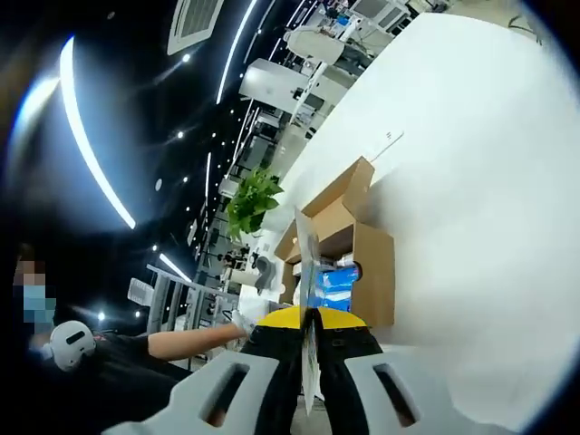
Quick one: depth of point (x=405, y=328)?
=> ~0.7 feet
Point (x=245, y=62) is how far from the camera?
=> ~12.6 feet
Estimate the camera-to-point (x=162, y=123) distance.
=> ~7.1 feet
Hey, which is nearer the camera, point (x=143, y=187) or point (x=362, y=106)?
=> Point (x=362, y=106)
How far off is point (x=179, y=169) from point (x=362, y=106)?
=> ~13.2 feet
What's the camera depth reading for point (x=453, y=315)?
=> ~0.5 feet
